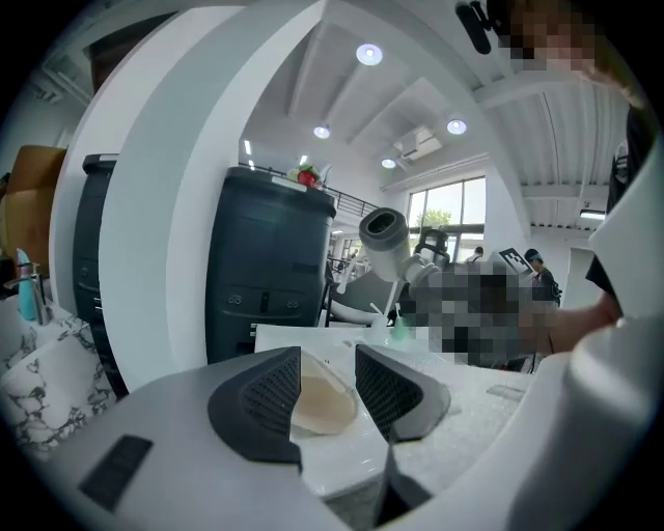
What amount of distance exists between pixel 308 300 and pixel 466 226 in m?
5.891

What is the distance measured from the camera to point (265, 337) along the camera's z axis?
445mm

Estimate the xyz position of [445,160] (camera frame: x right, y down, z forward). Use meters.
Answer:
(3.962, -3.633, 4.017)

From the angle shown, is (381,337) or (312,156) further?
(312,156)

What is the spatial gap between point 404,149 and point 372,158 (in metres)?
1.584

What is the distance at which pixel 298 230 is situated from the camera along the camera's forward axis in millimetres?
627

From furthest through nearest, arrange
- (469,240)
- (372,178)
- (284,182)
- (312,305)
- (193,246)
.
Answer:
(372,178) → (469,240) → (312,305) → (284,182) → (193,246)

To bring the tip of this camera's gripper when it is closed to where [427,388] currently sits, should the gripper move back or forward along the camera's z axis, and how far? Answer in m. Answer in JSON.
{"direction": "back", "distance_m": 0.063}

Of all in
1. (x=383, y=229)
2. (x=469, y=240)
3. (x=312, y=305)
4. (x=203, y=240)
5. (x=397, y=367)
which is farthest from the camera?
(x=469, y=240)

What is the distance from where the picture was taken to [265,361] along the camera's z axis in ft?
0.235

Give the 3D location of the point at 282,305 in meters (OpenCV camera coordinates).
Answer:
(-0.197, 0.166, 0.636)

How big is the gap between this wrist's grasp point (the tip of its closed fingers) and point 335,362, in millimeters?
414

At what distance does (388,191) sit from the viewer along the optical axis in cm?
676.3

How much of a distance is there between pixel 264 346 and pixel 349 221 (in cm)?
701.0

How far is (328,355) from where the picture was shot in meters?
0.462

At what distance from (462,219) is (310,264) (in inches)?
239.09

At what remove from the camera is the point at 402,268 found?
0.239 m

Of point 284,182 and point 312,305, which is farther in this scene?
point 312,305

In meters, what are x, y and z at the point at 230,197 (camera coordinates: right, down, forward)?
(-0.368, -0.257, 0.502)

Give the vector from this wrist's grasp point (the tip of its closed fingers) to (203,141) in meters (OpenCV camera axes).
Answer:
(-0.278, -0.322, 0.117)

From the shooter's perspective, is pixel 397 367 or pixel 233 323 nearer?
pixel 397 367

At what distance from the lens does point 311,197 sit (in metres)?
0.589

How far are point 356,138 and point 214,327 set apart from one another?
7095 mm

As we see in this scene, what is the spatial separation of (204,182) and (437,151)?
699.9cm

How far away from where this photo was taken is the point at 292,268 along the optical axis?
635mm

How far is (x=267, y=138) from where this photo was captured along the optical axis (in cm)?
455.3

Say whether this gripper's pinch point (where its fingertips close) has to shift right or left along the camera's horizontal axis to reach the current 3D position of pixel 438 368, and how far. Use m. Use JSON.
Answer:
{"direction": "right", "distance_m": 0.378}
